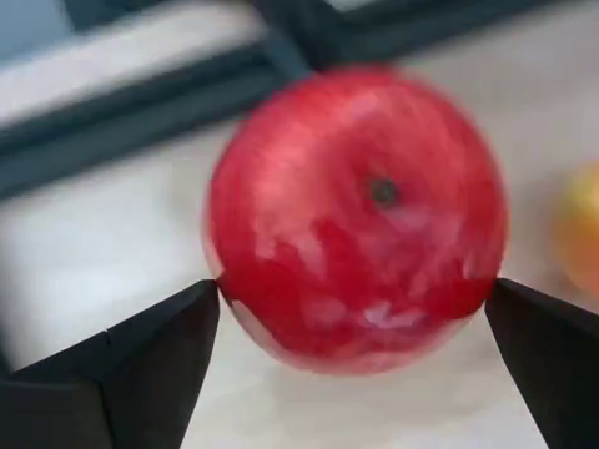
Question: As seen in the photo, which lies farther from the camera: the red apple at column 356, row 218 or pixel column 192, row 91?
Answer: Pixel column 192, row 91.

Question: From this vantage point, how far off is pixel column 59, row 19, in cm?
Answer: 14.9 cm.

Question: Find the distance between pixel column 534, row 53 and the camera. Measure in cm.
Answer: 15.0 cm.

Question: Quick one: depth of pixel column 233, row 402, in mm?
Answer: 157 mm.

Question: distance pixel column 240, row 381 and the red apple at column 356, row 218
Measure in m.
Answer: 0.099 m.

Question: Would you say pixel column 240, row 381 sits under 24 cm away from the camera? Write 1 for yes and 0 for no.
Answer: 1

